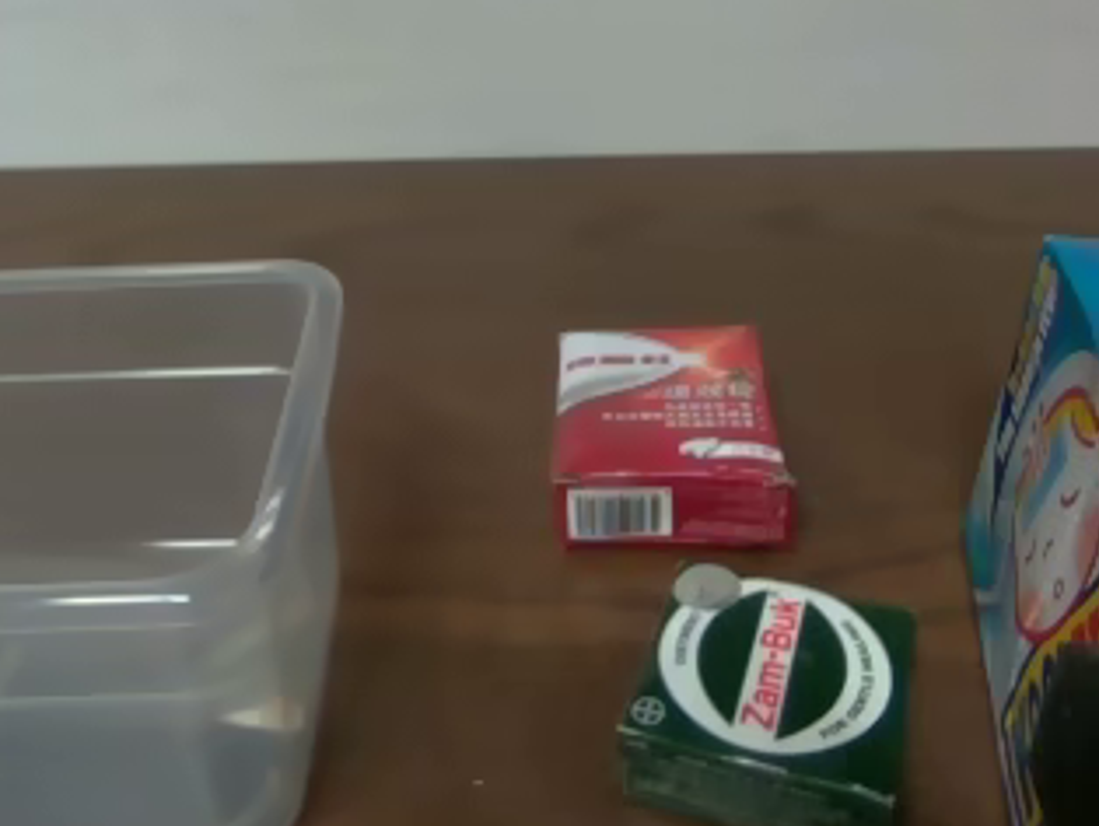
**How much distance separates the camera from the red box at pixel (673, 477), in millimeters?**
330 mm.

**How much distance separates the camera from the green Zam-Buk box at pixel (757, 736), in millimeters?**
258 mm.

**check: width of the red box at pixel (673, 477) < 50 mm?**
No.

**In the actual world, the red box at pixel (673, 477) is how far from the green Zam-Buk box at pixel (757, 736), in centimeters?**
8.8 cm.

